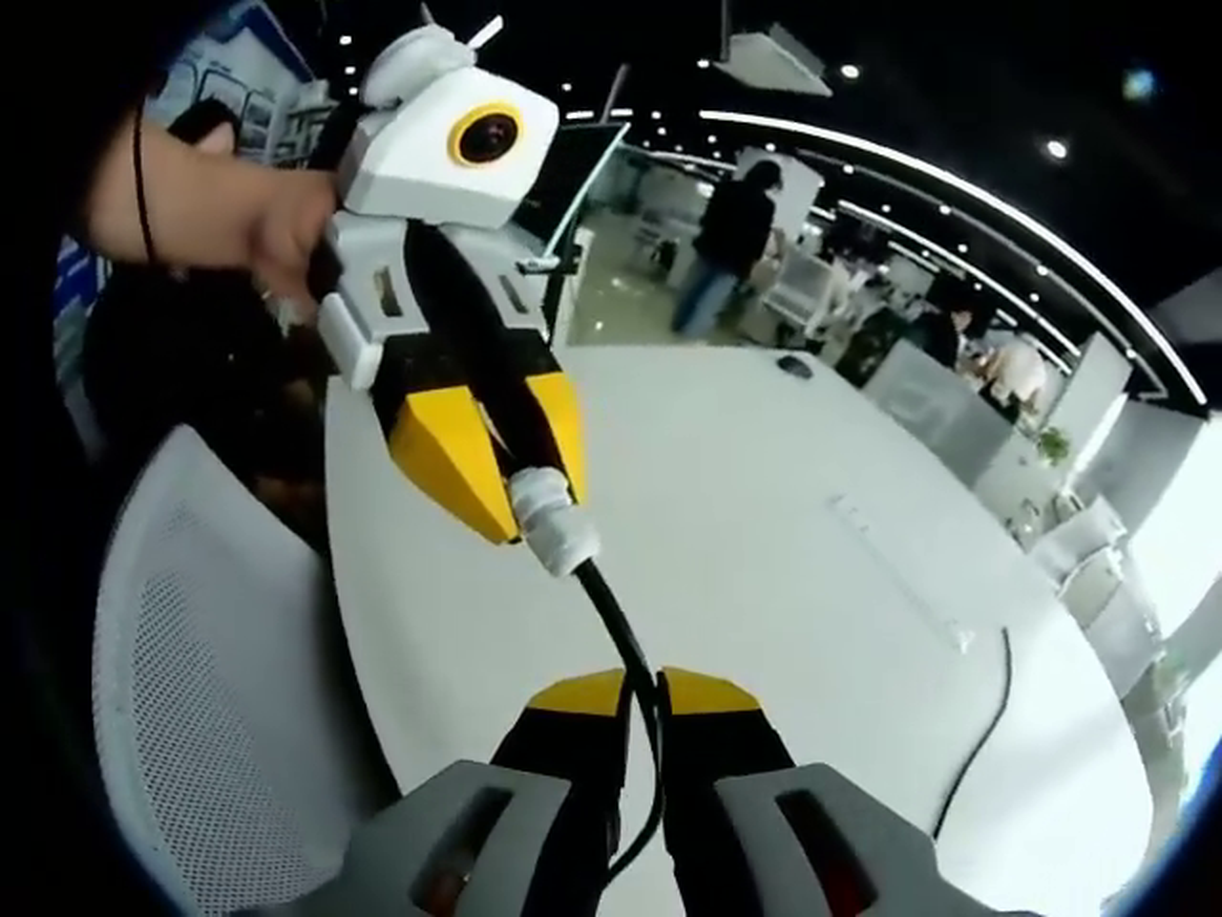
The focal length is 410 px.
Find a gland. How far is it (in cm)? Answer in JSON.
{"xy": [550, 522], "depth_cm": 10.7}
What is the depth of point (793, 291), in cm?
257.6
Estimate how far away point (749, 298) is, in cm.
322.5
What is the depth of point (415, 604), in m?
0.270
